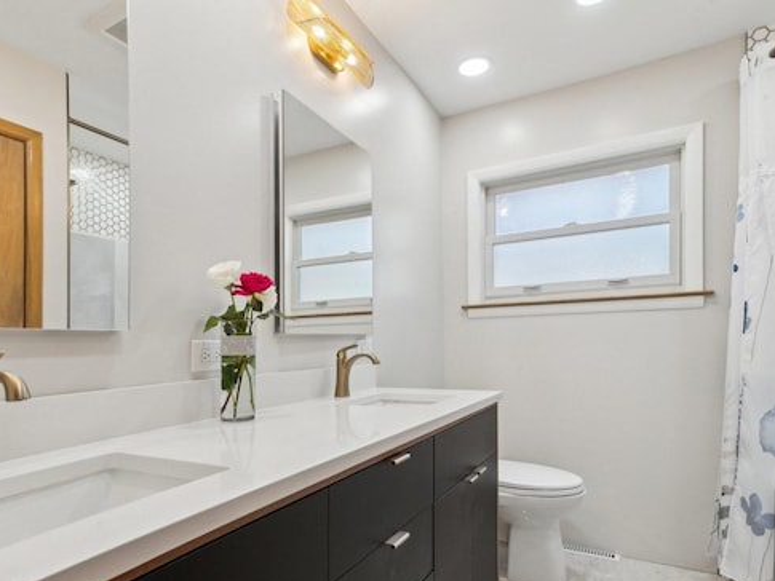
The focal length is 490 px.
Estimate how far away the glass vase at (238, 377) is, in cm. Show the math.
Edges: (238, 335), (237, 421)
Physical size ≈ 22.5 cm
Size in the image = √((238 - 237)² + (421 - 335)²) = 86 px
Distance from the camera = focal length × physical size / size in the image = 490 × 22.5 / 86 = 128.2 cm
